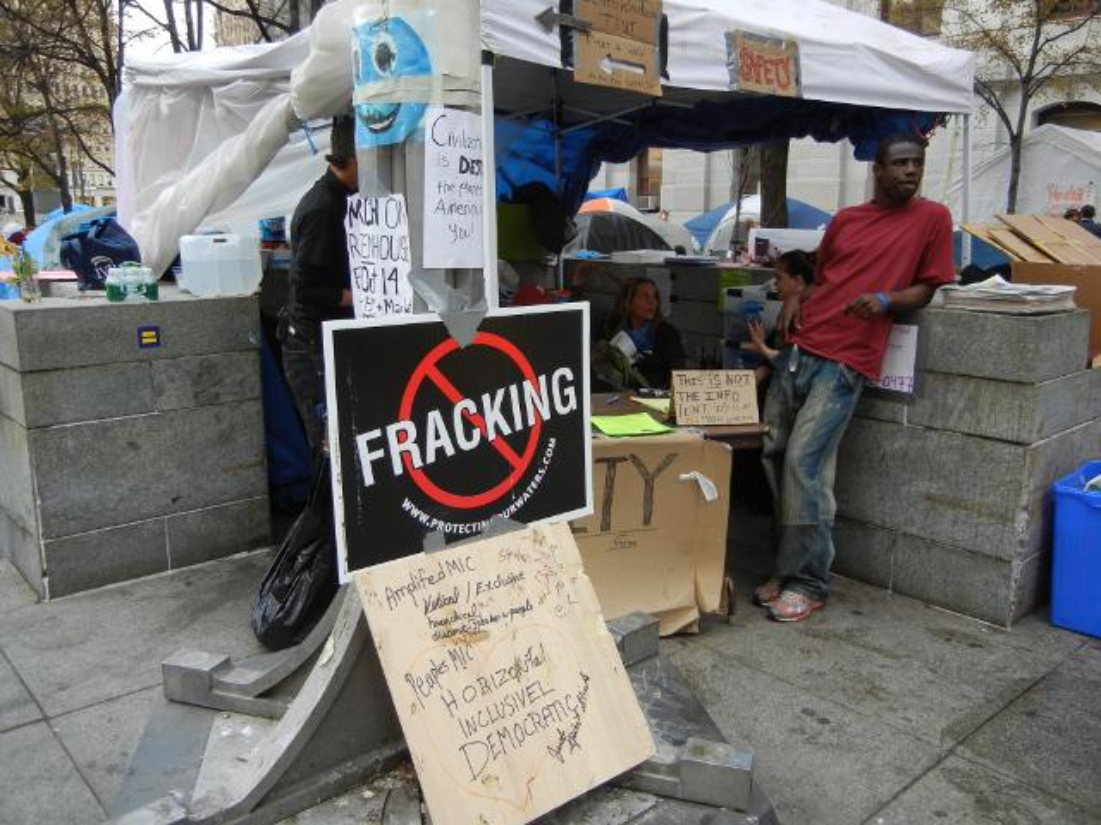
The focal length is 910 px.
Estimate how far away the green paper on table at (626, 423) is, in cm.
378.3
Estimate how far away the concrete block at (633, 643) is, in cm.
298.0
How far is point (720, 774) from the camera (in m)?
2.26
